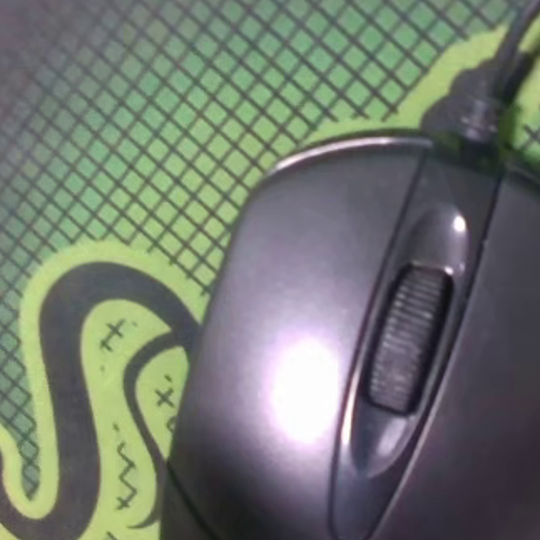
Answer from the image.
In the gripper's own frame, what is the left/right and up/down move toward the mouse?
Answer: 0.2 in right, then 0.2 in up
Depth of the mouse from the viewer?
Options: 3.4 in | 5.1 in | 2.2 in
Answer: 5.1 in
